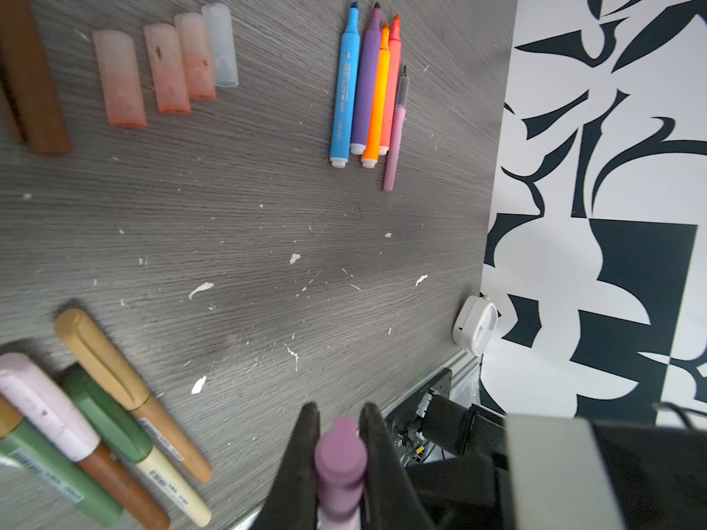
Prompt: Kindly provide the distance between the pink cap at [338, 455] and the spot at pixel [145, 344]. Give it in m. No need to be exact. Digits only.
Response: 0.15

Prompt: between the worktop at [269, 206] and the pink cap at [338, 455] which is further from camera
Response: worktop

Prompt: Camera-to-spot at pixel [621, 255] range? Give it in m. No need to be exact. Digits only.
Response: 0.56

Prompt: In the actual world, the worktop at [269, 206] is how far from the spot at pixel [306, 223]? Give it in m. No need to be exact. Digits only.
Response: 0.04

